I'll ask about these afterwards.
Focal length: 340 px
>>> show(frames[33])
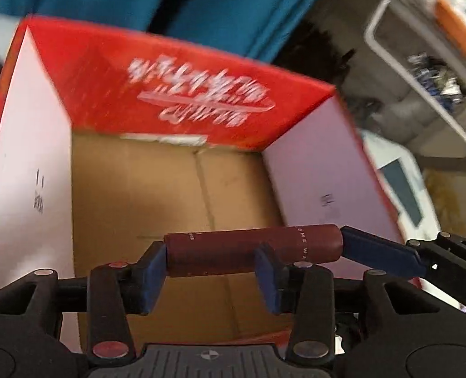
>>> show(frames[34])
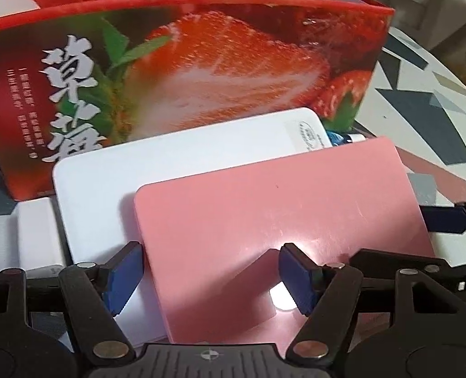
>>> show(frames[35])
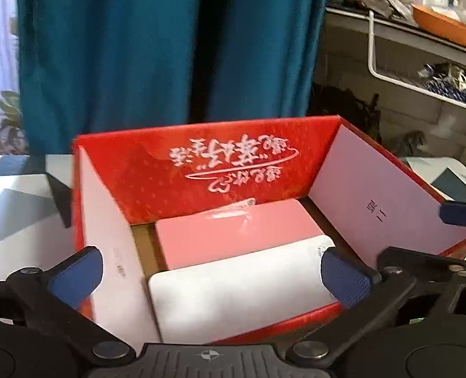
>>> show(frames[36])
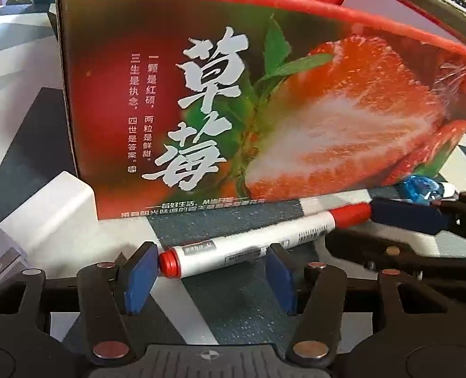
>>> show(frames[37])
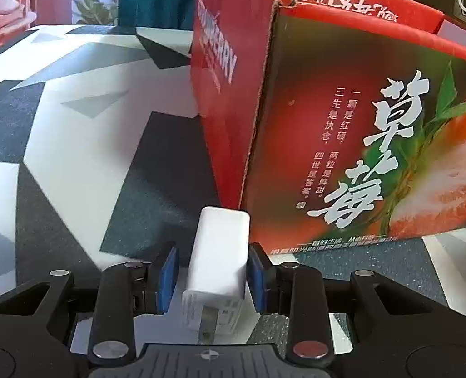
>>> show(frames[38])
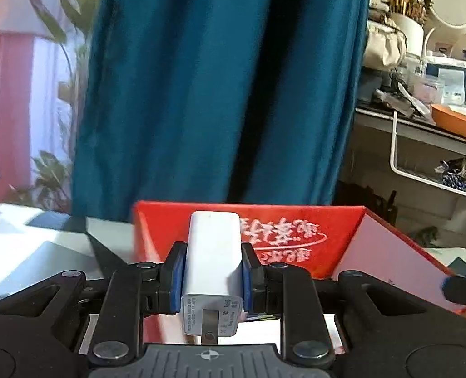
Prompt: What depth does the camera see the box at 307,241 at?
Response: 41.7 centimetres

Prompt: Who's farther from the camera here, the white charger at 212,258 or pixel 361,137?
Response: Pixel 361,137

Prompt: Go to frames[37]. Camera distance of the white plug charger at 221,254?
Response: 12.6 centimetres

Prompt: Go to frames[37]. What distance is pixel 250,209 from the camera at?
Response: 15.1 centimetres

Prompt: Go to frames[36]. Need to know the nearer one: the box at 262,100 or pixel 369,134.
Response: The box at 262,100

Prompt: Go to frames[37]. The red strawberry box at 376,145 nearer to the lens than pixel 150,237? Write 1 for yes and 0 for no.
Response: 1

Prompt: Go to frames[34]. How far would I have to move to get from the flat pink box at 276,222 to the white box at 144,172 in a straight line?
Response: 7.2 centimetres

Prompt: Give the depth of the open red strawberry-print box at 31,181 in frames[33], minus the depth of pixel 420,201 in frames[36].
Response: -7.2 centimetres

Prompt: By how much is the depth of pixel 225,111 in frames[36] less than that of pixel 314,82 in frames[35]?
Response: 86.6 centimetres

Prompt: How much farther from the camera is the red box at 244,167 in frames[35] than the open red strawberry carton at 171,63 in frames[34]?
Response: 18.7 centimetres

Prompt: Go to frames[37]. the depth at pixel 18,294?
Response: 7.5 centimetres

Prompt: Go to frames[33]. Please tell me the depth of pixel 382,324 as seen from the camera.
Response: 6.8 centimetres

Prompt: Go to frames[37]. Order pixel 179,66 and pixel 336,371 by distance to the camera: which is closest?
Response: Pixel 336,371

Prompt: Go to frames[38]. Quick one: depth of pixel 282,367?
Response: 5.7 centimetres

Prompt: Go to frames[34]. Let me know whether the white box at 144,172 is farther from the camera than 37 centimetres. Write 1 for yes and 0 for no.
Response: 0

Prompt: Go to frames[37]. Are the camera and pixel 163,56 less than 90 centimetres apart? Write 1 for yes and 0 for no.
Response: 1

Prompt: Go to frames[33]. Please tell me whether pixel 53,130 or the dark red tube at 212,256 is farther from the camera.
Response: Pixel 53,130

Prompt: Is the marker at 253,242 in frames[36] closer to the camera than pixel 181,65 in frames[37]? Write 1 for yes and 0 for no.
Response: 1

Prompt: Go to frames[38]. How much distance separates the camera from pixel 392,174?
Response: 109.1 centimetres

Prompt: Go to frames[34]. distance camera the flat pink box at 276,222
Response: 16.4 centimetres

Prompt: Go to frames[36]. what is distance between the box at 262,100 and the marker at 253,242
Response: 7.0 centimetres

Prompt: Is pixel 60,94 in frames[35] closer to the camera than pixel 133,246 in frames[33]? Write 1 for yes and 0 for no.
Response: 0

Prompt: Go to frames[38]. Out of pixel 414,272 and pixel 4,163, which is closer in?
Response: Pixel 414,272

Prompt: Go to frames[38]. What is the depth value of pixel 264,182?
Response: 55.3 centimetres

